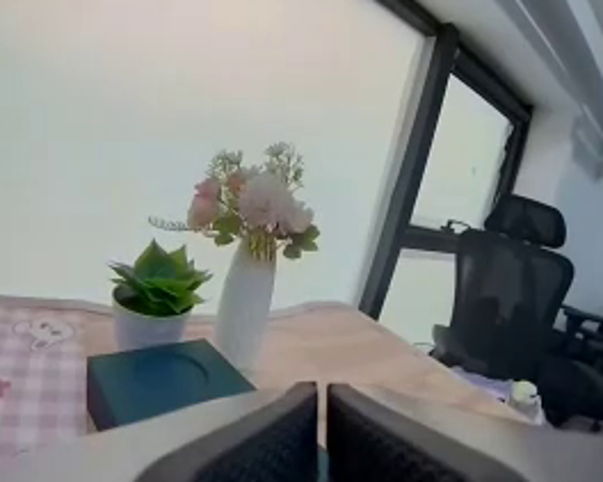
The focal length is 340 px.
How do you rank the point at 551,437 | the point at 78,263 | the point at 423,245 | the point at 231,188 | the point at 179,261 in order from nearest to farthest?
the point at 551,437 → the point at 231,188 → the point at 179,261 → the point at 78,263 → the point at 423,245

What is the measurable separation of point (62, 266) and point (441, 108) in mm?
1528

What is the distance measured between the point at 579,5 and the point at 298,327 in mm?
1636

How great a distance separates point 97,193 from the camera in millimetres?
848

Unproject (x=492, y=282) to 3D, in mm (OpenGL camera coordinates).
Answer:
(760, -174, -1266)

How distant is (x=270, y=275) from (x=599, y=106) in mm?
2584

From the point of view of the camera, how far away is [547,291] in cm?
122.4

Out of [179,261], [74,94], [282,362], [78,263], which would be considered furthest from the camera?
[78,263]

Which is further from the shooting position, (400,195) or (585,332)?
(585,332)

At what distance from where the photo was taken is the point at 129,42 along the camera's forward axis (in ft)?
2.503

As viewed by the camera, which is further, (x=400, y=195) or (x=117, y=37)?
(x=400, y=195)

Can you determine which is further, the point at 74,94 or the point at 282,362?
the point at 74,94

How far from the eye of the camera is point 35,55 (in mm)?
661

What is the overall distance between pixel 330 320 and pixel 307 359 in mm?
199

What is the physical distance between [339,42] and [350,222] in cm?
67.3

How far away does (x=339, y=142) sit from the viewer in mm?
1199

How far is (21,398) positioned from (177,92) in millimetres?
803

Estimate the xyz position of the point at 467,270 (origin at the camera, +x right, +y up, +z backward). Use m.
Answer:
(0.657, -0.125, -1.287)

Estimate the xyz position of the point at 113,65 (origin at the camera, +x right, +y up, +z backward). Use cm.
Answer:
(-49.0, 44.3, -76.5)

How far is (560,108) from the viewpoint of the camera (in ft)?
5.126

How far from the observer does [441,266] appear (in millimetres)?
1683

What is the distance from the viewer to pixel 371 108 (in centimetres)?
122.3

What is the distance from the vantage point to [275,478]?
8.0 cm
